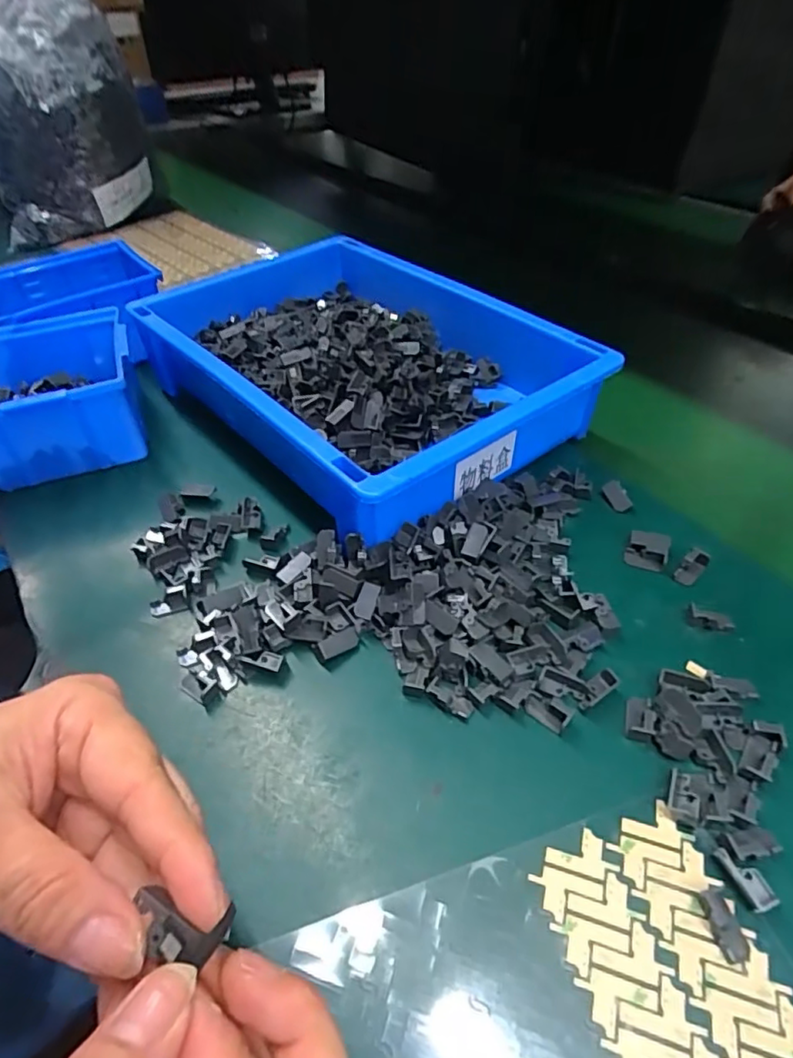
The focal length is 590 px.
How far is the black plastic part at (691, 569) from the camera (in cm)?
33.1
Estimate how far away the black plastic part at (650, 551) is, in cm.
34.0
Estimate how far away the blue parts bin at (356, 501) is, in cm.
44.2
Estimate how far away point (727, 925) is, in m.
0.211
